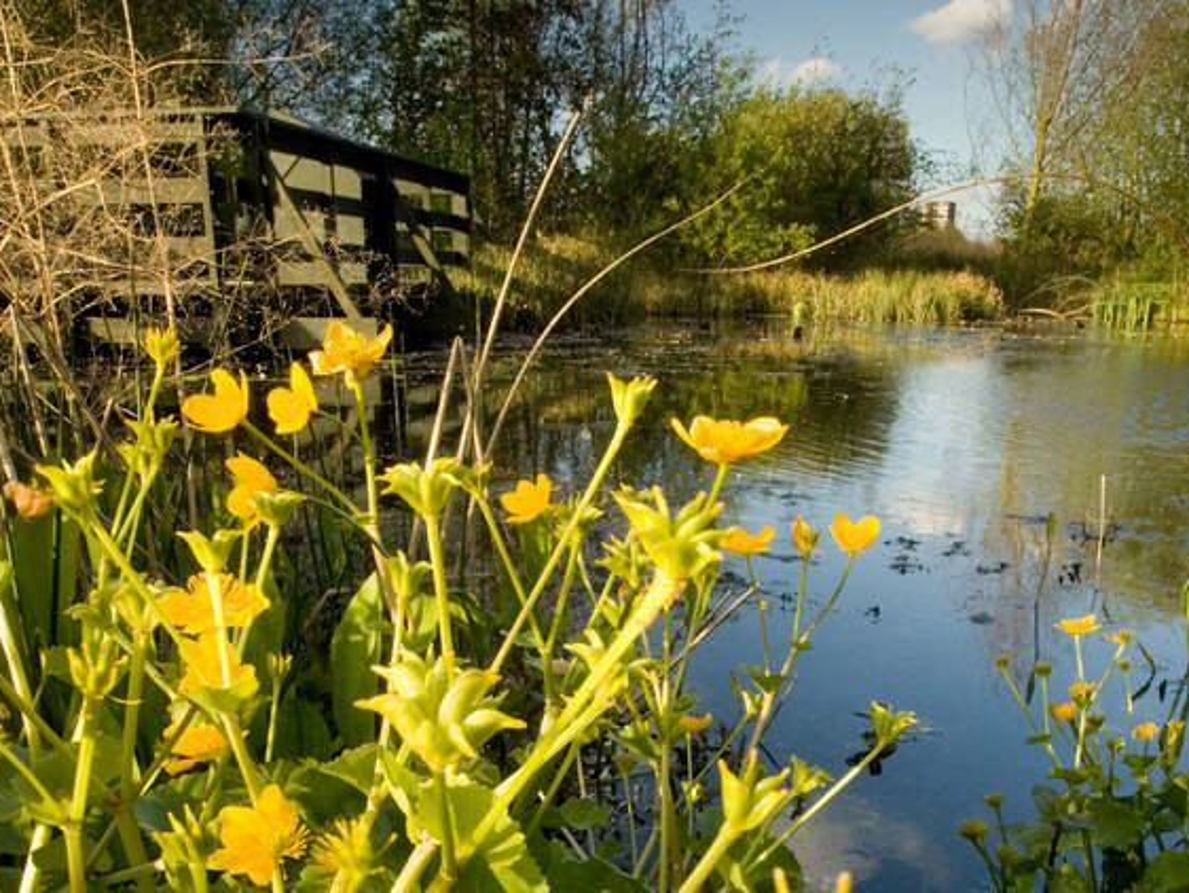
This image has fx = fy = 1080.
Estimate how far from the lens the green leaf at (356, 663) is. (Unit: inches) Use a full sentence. Measured from the camera, the green leaf at (356, 663) is 25.1 in away.
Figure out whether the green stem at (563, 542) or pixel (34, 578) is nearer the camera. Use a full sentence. Of the two, pixel (34, 578) and the green stem at (563, 542), the one nearest the camera is the green stem at (563, 542).
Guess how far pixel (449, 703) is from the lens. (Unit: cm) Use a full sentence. The distance from the camera to pixel (449, 703) is 44.6 cm.
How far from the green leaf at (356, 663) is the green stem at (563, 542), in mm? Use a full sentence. The distance separating the green stem at (563, 542) and the green leaf at (356, 663) is roughly 189 mm.
